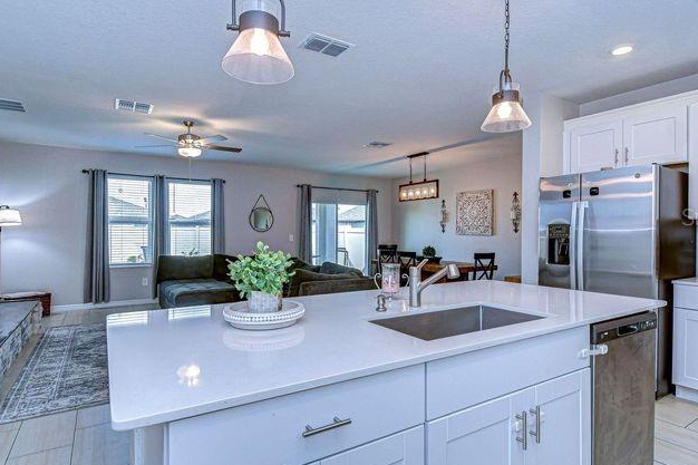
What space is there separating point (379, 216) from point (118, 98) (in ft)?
22.3

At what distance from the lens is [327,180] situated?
9007mm

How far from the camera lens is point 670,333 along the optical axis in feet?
10.8

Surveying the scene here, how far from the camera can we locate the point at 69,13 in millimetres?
2369

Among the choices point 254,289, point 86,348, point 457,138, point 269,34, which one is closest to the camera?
point 269,34

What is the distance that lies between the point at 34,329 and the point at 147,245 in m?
2.29

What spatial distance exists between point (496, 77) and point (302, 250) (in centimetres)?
577

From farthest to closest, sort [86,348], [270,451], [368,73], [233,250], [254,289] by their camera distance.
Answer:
[233,250] > [86,348] > [368,73] > [254,289] > [270,451]

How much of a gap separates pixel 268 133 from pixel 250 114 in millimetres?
842

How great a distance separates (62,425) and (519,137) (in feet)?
18.5

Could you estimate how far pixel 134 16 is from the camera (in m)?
2.40

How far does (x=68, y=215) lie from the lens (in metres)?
6.35

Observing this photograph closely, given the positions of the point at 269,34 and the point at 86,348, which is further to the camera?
the point at 86,348

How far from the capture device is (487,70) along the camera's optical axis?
326cm

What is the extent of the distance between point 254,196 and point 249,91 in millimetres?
4371

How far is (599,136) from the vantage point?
367cm

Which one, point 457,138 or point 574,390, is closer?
point 574,390

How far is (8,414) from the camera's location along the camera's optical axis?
2.88 metres

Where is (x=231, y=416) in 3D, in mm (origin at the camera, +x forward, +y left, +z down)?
(1016, 291, 452)

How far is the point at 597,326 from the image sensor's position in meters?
1.89

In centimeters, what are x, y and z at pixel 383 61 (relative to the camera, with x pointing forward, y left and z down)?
(309, -26, -132)

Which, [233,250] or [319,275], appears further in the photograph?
[233,250]

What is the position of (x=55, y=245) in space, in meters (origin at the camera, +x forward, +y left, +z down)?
(6.26, 4.59, 0.20)
